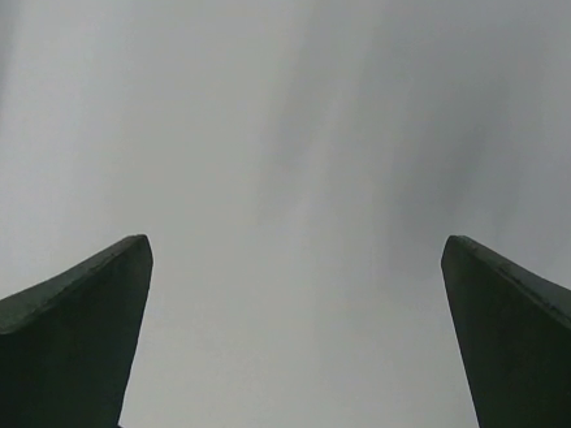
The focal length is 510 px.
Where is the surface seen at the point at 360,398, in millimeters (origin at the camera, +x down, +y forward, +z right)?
(124, 342, 51)

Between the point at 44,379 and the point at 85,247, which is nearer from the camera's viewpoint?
the point at 44,379

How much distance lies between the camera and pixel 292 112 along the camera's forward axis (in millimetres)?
374

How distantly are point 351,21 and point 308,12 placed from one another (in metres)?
0.035

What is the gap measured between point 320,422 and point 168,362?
0.132 metres

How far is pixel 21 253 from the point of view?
0.486 metres

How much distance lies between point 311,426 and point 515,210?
0.201 m

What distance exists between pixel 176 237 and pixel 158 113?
10.4 centimetres

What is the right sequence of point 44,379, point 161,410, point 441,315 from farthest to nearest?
1. point 161,410
2. point 441,315
3. point 44,379

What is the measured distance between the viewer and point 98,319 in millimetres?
115

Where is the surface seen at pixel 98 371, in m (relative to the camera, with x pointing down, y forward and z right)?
(0.035, 0.114, -0.042)

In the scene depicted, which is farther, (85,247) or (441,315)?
(85,247)

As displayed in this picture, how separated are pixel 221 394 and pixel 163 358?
0.193ft

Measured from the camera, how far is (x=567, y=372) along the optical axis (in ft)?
0.286

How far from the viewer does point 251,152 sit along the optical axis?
384 millimetres

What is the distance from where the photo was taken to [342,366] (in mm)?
347

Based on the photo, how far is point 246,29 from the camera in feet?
1.292

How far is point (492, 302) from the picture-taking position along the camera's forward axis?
0.120 metres

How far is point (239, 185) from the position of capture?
38.3 centimetres

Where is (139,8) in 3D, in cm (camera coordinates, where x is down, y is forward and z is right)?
(-17.5, 43.9, -12.4)

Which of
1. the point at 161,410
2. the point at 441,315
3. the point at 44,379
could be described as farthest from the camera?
the point at 161,410

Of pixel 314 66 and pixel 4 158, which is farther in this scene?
pixel 4 158

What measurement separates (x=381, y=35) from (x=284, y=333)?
21.8cm
